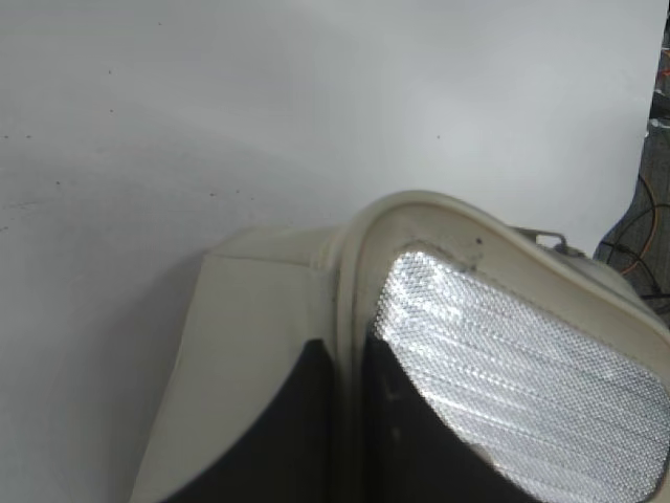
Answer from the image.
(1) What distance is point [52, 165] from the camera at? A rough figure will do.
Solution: 25 centimeters from the camera.
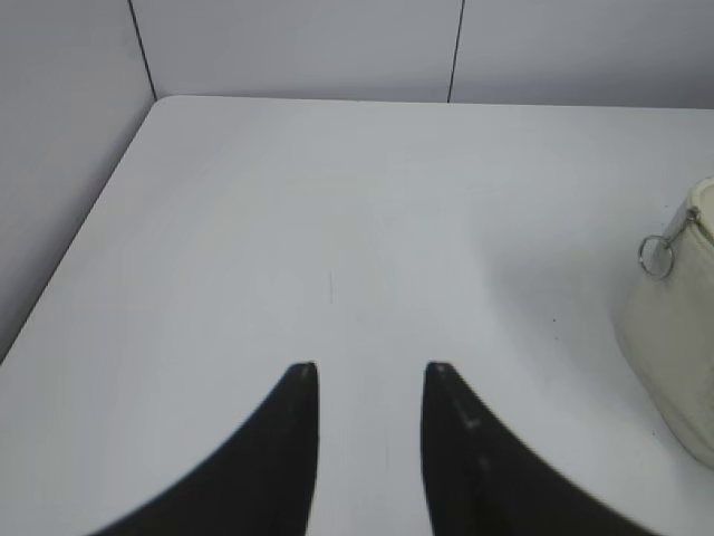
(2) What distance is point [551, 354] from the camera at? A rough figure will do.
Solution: 44 centimeters from the camera.
